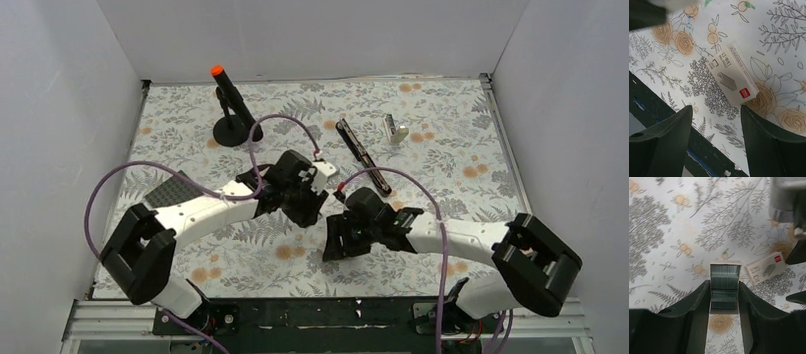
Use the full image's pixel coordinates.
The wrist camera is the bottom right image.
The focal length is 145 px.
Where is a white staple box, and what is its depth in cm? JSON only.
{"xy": [765, 267], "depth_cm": 20.6}
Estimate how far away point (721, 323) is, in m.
0.238
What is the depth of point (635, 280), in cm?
19.8
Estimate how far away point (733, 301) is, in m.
0.141
